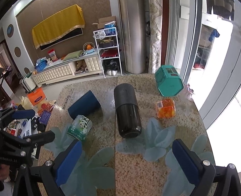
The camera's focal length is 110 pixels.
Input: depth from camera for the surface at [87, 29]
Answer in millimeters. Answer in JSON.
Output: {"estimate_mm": 1546}
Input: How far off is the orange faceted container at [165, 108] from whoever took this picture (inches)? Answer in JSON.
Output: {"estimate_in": 12.2}
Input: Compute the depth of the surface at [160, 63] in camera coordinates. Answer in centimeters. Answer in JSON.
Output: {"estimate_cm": 150.2}
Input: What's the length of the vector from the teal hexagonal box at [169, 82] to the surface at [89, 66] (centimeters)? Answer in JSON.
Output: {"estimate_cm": 171.8}
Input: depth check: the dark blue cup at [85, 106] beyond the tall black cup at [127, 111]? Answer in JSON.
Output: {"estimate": true}
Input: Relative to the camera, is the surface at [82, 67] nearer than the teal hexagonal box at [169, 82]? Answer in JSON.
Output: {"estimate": false}
